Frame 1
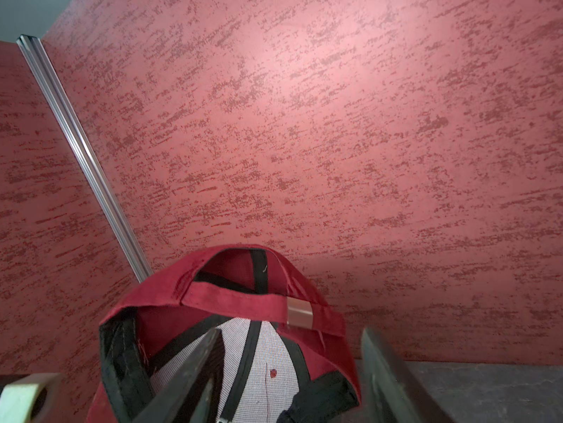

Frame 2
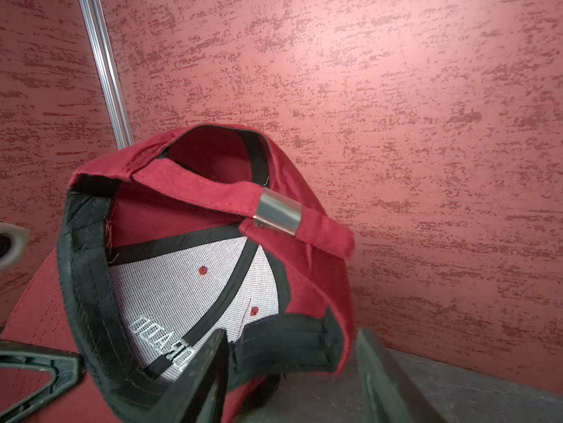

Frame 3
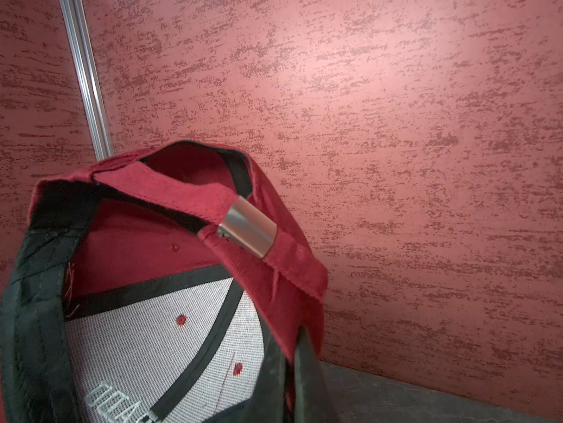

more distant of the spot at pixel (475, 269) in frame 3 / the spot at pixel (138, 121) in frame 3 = The spot at pixel (138, 121) in frame 3.
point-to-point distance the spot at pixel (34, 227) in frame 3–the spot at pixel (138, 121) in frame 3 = 58.0 centimetres.
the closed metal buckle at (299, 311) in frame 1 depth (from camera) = 17.5 centimetres.
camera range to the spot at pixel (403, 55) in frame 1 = 34.7 centimetres.
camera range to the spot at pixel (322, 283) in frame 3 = 9.8 centimetres.
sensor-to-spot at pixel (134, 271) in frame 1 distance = 77.0 centimetres.
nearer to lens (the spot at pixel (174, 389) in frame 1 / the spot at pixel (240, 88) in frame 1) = The spot at pixel (174, 389) in frame 1.
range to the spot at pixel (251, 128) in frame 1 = 47.8 centimetres.
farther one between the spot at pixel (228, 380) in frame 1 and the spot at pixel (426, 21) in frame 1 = The spot at pixel (426, 21) in frame 1.
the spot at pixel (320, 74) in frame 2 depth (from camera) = 42.4 centimetres.
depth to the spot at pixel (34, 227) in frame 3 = 15.4 centimetres.
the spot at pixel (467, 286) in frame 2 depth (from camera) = 42.1 centimetres.
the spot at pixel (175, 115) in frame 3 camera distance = 57.8 centimetres.
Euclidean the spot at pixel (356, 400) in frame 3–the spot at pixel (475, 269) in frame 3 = 32.4 centimetres.
